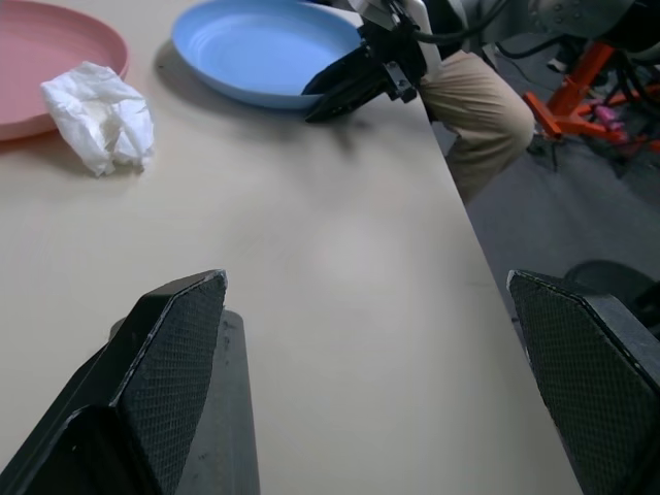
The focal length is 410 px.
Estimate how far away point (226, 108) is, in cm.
34.3
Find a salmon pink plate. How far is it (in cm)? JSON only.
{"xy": [65, 45], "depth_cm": 35.1}
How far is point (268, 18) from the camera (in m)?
0.45
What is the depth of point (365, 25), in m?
0.31
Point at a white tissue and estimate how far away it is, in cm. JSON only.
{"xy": [101, 116], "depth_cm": 26.5}
